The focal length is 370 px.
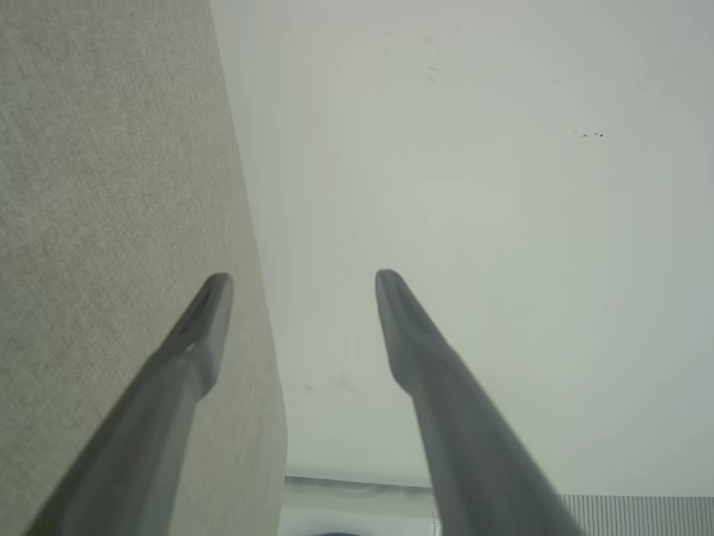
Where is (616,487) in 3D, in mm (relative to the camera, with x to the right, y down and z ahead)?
(729, 619, 1073)

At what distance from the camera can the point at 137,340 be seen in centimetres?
19.1

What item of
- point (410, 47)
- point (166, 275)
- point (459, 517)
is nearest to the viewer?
point (459, 517)

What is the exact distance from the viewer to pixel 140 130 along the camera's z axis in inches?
7.45

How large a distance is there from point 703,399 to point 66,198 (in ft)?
4.294

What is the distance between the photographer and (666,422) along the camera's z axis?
0.998 m

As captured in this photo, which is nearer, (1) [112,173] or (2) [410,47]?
(1) [112,173]

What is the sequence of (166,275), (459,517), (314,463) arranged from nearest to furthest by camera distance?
(459,517) → (166,275) → (314,463)

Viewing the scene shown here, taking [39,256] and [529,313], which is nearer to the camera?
[39,256]

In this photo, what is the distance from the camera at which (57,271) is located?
136mm

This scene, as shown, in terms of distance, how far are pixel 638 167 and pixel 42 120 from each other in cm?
77.7

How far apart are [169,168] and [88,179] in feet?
0.242

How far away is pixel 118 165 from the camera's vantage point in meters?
0.171

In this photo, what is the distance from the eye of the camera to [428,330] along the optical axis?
3.35 inches

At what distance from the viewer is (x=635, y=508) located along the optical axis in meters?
1.006

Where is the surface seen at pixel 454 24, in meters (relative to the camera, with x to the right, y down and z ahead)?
(0.135, -0.339, 0.501)

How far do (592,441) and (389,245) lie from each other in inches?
33.73

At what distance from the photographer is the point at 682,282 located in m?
0.761

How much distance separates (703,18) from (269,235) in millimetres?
733

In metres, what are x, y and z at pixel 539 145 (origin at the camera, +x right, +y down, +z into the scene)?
(0.293, -0.199, 0.606)

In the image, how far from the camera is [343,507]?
113.7 cm

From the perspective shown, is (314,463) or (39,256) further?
(314,463)

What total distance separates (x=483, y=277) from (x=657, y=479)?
2.854 feet
